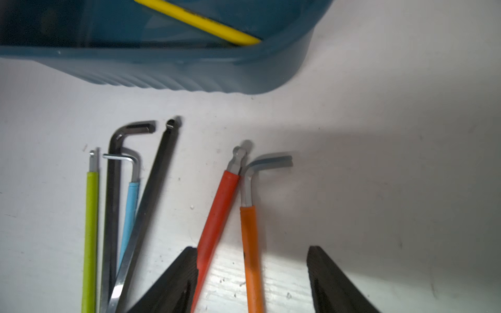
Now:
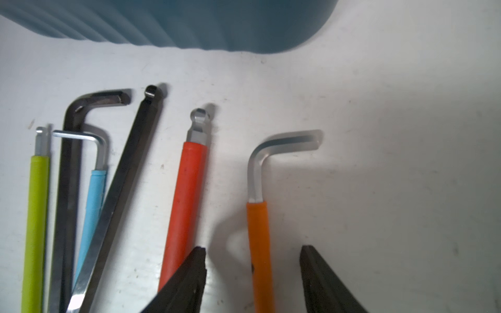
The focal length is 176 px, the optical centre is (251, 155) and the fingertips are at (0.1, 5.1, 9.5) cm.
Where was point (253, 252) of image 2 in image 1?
[245, 243]
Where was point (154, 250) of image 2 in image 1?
[173, 242]
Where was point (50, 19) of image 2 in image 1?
[96, 75]
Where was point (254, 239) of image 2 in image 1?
[246, 233]
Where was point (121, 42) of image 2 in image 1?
[147, 87]
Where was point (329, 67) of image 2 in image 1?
[302, 104]
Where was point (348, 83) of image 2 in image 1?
[317, 116]
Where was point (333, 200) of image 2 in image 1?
[305, 205]
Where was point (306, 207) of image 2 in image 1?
[285, 210]
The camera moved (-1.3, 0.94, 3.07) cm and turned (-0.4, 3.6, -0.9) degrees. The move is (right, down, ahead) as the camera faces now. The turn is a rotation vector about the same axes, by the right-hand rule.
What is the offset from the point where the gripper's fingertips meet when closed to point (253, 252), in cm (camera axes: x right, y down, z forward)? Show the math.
Match in image 1: (245, 243)
Lens distortion: small
Corrected for the turn = (245, 243) rotated by (0.4, -3.6, 0.9) degrees = (233, 242)
Shift in x = 233 - 253 = -20 px
Pixels from centre = 233 - 251 = -18 px
Depth = (focal length * move right - pixels from centre * move ahead) / shift = (176 * (-1.3) - (-18) * 3.07) / (-20) = (-228.8 - (-55.26)) / (-20) = -173.54 / (-20) = 8.7 cm
Right of the camera ≈ 0.1 cm
Down from the camera ≈ 4.5 cm
Offset = (right, down, depth) - fingertips = (0.1, 4.5, 8.7) - (0.1, 5.1, 9.5) = (0.0, -0.6, -0.8) cm
Between the fingers? yes
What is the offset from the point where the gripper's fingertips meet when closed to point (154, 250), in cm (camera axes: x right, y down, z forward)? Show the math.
Match in image 1: (173, 242)
Lens distortion: small
Corrected for the turn = (173, 242) rotated by (0.4, -3.6, 0.9) degrees = (158, 242)
Shift in y = 242 - 250 = -8 px, too small to triangulate
Estimated depth ≈ 9.6 cm
Right of the camera ≈ -5.3 cm
Down from the camera ≈ 4.9 cm
Offset = (right, down, depth) - fingertips = (-5.3, 4.9, 9.6) - (0.1, 5.1, 9.5) = (-5.4, -0.2, 0.1) cm
Between the fingers? no
